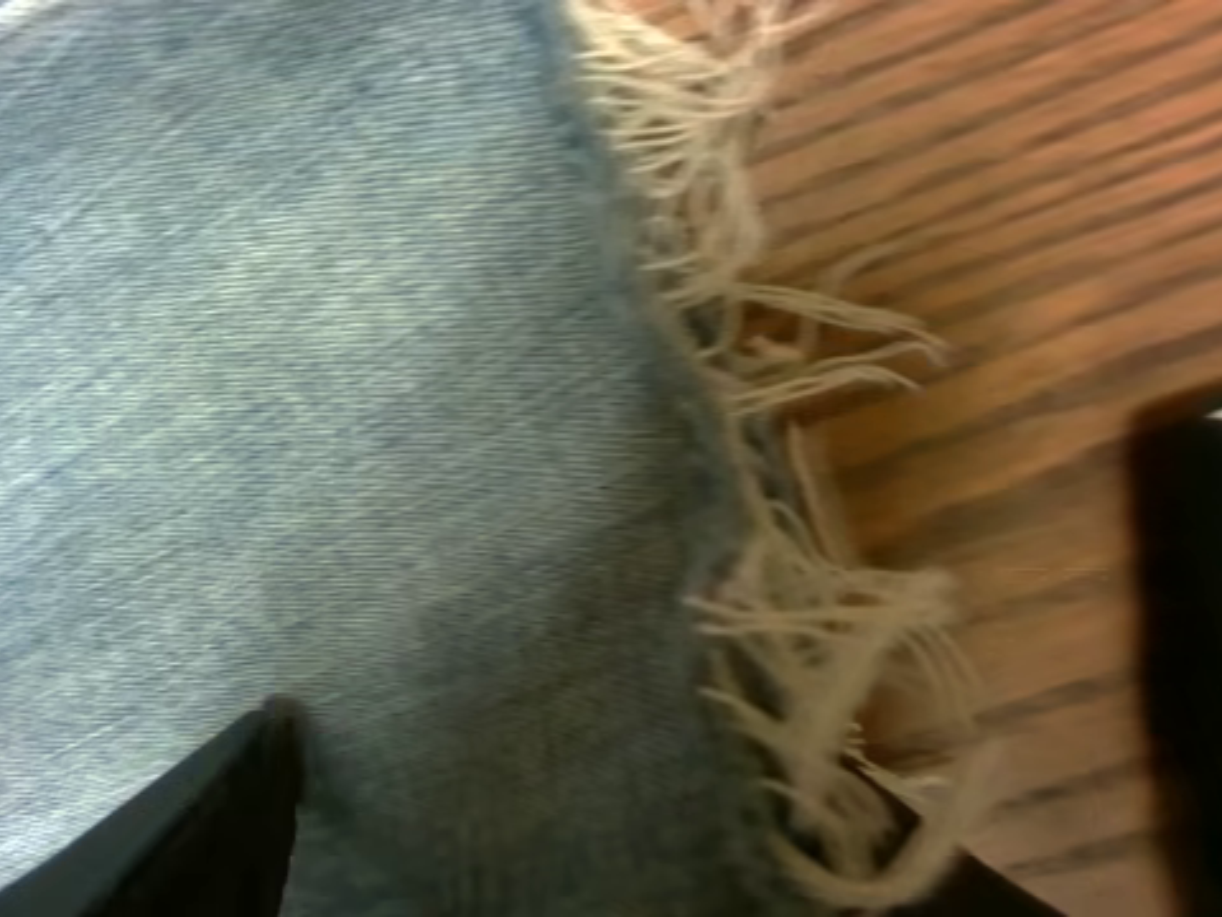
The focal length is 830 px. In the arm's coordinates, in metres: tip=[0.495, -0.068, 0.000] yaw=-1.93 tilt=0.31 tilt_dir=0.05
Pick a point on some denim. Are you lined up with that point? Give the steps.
Denim: pixel (199, 434)
Where the gripper would land: (510, 758)
Offset right in the picture ≈ -0.038 m
Offset up in the picture ≈ 0.036 m
Picture right, in the arm's axes = (cos(yaw), sin(yaw)) = (cos(-1.93), sin(-1.93)) = (-0.352, -0.936)
Picture up, in the arm's axes = (-sin(yaw), cos(yaw)) = (0.936, -0.352)
Move = offset right × picture right + offset up × picture up = -0.038 × (-0.352, -0.936) + 0.036 × (0.936, -0.352) = (0.047, 0.023) m
New position = tip + move = (0.495, -0.068) + (0.047, 0.023) = (0.542, -0.045) m
Length of the move = √(0.047² + 0.023²) = 0.052 m
Lined up (within 0.02 m)? 0.052 ≥ 0.02, so no
